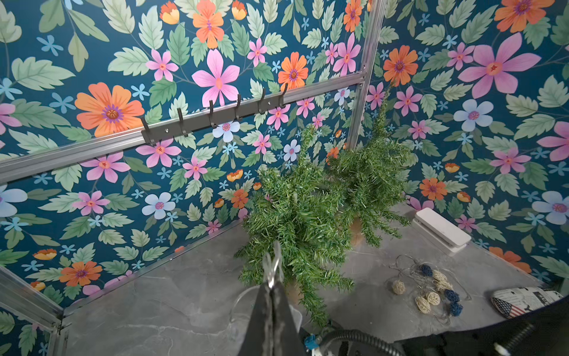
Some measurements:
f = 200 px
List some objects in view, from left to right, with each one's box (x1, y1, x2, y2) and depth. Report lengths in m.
1. small green artificial tree: [236, 125, 353, 327], 0.368 m
2. small green artificial tree: [329, 87, 410, 247], 0.502 m
3. white plastic box: [412, 208, 471, 256], 0.632 m

